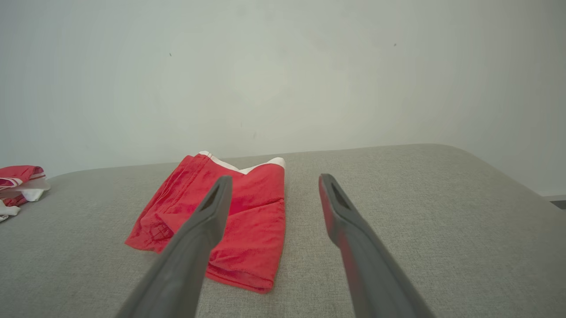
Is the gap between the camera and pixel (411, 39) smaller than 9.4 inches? nope
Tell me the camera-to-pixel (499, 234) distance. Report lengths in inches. roughly 8.9 inches
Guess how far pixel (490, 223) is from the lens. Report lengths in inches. roughly 9.5 inches
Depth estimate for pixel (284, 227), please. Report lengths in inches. roughly 10.1 inches
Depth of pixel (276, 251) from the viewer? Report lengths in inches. roughly 8.8 inches
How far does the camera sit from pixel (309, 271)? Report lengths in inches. roughly 8.5 inches
